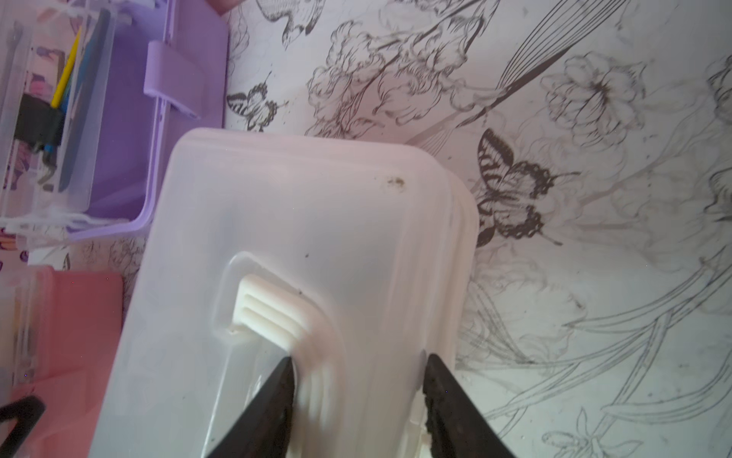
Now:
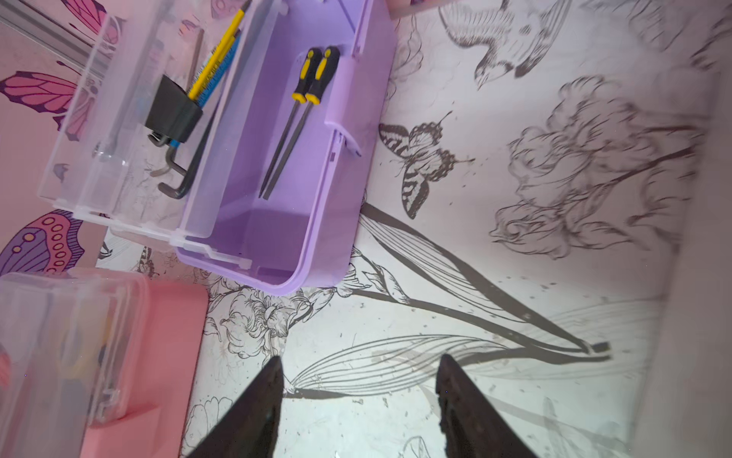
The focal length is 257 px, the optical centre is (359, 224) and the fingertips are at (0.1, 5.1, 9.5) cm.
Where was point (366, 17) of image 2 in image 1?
[172, 11]
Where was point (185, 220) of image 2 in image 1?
[65, 202]
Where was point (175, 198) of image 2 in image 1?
[58, 191]
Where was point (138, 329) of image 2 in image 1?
[46, 309]
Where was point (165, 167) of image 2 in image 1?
[48, 172]
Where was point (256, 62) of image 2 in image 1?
[105, 67]
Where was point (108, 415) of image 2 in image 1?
[32, 377]
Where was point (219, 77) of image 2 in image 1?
[76, 86]
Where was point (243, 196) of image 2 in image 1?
[130, 185]
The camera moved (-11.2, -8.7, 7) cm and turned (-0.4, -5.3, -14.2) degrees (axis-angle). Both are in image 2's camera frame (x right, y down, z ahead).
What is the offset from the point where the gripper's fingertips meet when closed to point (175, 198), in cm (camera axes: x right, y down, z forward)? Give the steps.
In image 1: (58, 191)
Lens distortion: small
With the camera's turn undone = (58, 191) rotated by (0.4, 5.3, 14.2) degrees = (124, 129)
Disparity in y = 129 - 198 = -69 px
Pixels from centre = 129 - 224 = -95 px
Depth = (focal length * move down - pixels from centre * move ahead) / disparity = (257 * (-8.7) - (-95) * 7) / (-69) = (-2235.9 - (-665)) / (-69) = -1570.9 / (-69) = 22.8 cm
Right of the camera = (x - centre x) * depth / focal length = (175 - 359) * 22.8 / 257 = -16.3 cm
Down from the camera = (y - centre y) * depth / focal length = (198 - 224) * 22.8 / 257 = -2.3 cm
From the fingertips = (right, down, depth) - fingertips = (-16.3, -2.3, 22.8) - (0.1, 5.1, 9.5) = (-16.4, -7.4, 13.3) cm
Between the fingers? no
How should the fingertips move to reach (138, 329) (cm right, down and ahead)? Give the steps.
In image 1: (46, 309)
Lens distortion: small
With the camera's turn undone = (46, 309) rotated by (0.4, 5.3, 14.2) degrees = (90, 230)
Disparity in y = 230 - 329 = -99 px
Pixels from centre = 230 - 224 = 6 px
Depth = (focal length * move down - pixels from centre * move ahead) / disparity = (257 * (-8.7) - 6 * 7) / (-99) = (-2235.9 - 42) / (-99) = -2277.9 / (-99) = 23.0 cm
Right of the camera: about -19.8 cm
Down from the camera: about 8.7 cm
From the fingertips = (right, down, depth) - fingertips = (-19.8, 8.7, 23.0) - (0.1, 5.1, 9.5) = (-19.9, 3.6, 13.5) cm
Between the fingers? no
